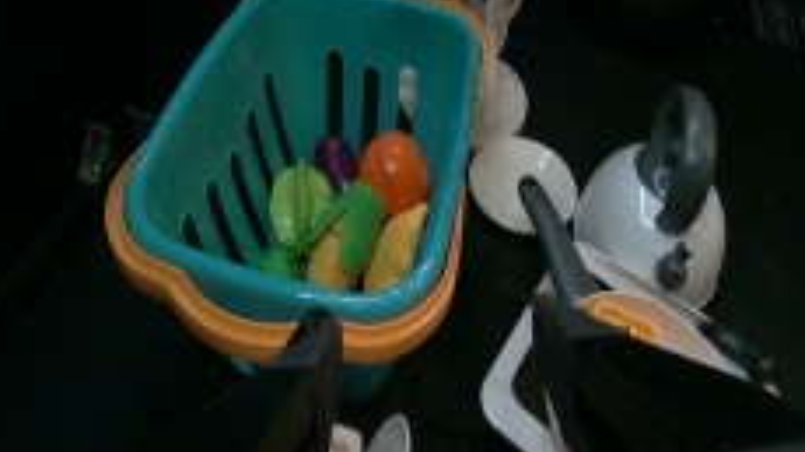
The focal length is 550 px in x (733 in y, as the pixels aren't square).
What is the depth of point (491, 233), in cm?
45.4
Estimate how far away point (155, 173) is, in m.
0.284
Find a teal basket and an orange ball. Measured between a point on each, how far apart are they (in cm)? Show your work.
Teal basket: pixel (302, 57), depth ≈ 42.6 cm
Orange ball: pixel (393, 166), depth ≈ 40.7 cm
Gap in the image plane ≈ 9.7 cm
Depth gap = 42.6 - 40.7 = 1.9 cm
Total distance = √(gap in the image plane² + depth gap²) = √(9.7² + 1.9²) = 9.9 cm
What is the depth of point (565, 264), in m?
0.358
